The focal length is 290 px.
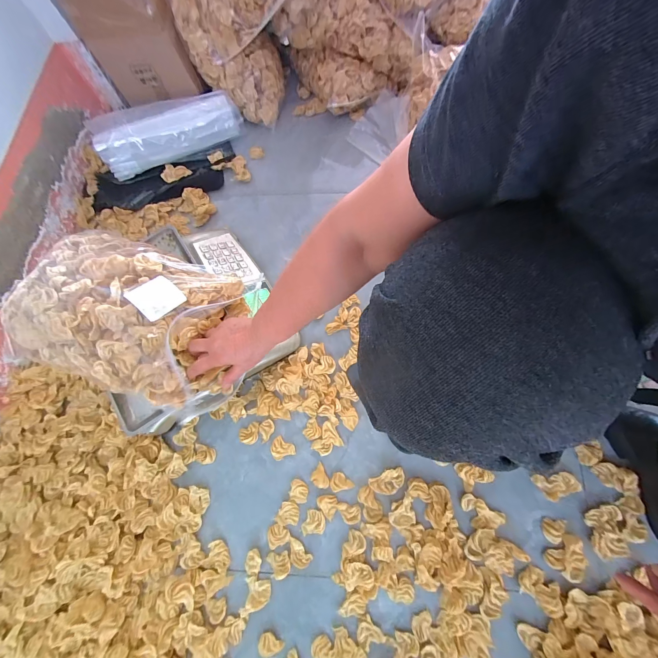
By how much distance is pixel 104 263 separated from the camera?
0.446 metres

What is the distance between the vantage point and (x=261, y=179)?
76.1cm

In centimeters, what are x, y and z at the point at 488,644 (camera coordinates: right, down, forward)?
(25.0, 49.4, 46.1)

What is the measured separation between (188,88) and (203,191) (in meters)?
0.277

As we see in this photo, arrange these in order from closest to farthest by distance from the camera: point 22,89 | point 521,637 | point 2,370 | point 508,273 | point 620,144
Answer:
point 620,144 < point 508,273 < point 521,637 < point 2,370 < point 22,89

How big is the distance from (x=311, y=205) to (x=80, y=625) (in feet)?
2.953

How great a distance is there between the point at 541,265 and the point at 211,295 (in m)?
0.464

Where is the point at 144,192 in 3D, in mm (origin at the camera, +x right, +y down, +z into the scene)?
(-464, -343, 741)

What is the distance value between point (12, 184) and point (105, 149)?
0.650 ft

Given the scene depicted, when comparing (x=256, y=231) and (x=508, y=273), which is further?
(x=256, y=231)

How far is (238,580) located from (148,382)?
0.381 m

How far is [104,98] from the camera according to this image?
0.795 m

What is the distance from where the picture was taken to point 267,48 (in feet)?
2.389

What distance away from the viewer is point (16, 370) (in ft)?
2.029

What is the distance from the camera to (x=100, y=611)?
0.491 metres

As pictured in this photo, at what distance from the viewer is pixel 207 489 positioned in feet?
1.847

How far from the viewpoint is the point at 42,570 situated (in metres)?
0.512

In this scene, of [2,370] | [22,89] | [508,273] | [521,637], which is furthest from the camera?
[22,89]

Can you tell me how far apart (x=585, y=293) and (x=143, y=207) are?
0.898 metres

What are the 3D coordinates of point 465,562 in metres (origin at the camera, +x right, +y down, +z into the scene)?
(0.229, 0.391, 0.494)

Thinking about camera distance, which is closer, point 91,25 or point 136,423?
point 136,423

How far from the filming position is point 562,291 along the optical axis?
144 millimetres
